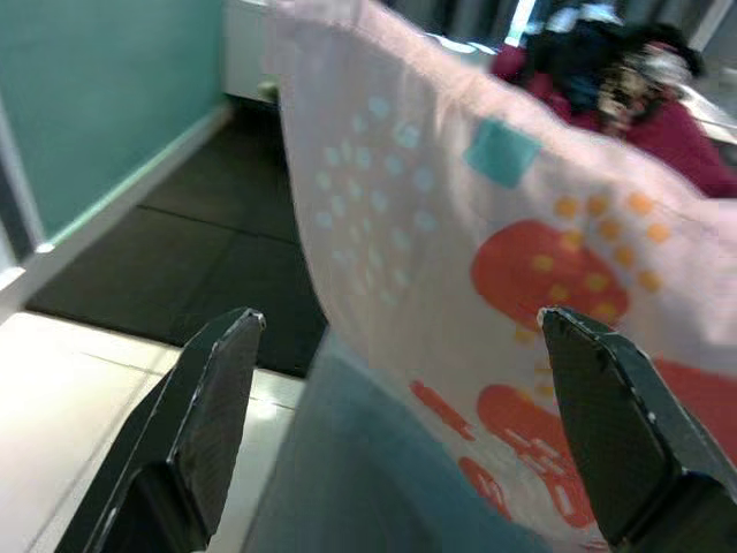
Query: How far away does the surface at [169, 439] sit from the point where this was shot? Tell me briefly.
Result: The camera sees the surface at [169, 439] at a depth of 6.7 cm.
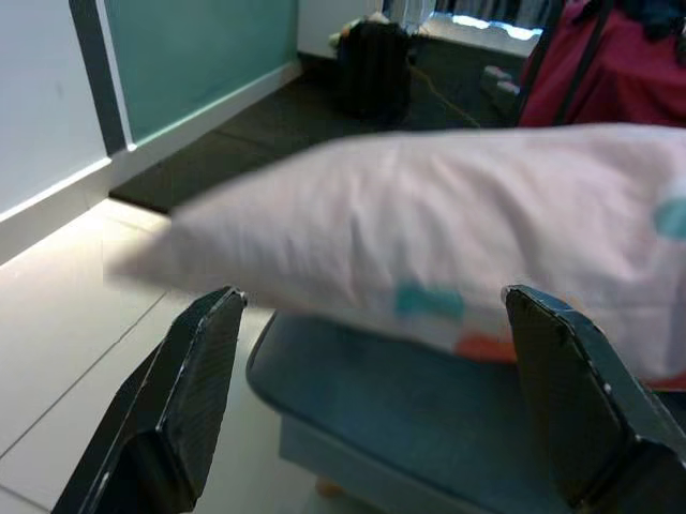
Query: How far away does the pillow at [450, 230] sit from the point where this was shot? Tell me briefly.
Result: The camera sees the pillow at [450, 230] at a depth of 24.1 cm.
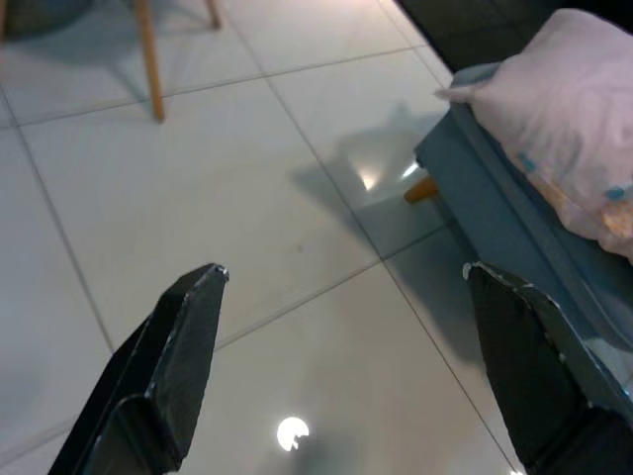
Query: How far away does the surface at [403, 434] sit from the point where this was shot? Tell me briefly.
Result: The camera sees the surface at [403, 434] at a depth of 80.7 cm.
